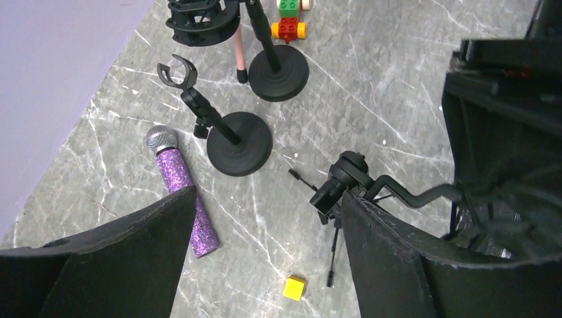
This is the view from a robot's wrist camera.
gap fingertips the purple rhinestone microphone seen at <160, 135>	39.2cm
